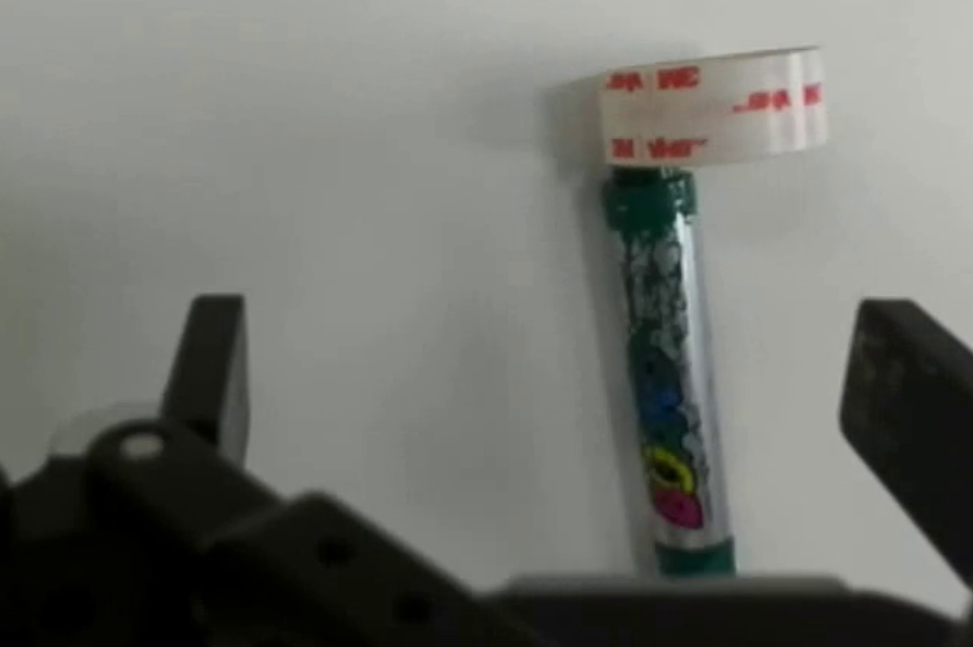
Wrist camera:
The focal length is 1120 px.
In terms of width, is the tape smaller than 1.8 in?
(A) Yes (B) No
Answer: A
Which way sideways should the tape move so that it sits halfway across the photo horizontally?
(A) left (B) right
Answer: A
